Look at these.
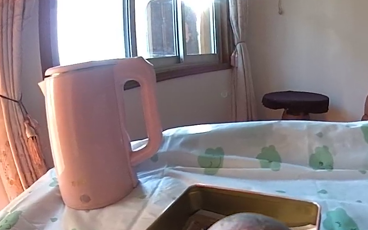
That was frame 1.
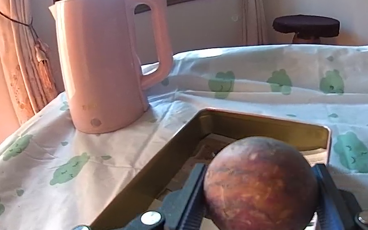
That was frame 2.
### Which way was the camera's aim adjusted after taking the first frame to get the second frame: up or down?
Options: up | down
down

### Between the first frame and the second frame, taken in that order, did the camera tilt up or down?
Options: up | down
down

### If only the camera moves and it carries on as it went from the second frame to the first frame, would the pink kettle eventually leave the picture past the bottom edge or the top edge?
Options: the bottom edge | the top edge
the bottom edge

